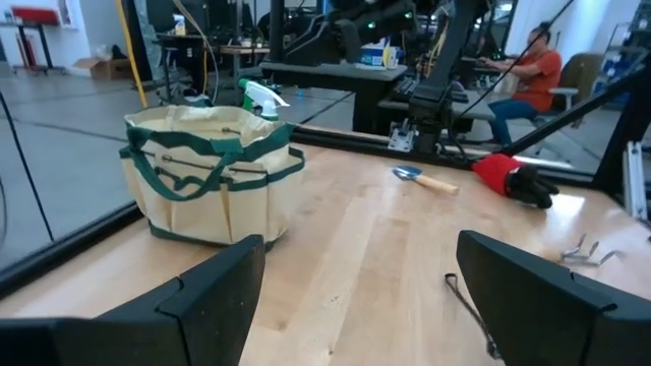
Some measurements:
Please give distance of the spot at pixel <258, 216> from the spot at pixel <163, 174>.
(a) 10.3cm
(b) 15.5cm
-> a
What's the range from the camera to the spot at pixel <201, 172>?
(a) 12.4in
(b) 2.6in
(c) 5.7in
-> a
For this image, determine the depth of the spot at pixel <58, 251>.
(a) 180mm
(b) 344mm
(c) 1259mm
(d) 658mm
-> b
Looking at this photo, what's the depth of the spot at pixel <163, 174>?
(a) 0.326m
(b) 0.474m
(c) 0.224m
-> a
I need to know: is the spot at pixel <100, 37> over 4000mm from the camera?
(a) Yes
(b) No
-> a
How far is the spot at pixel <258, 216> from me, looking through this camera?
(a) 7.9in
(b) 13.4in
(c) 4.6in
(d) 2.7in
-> b
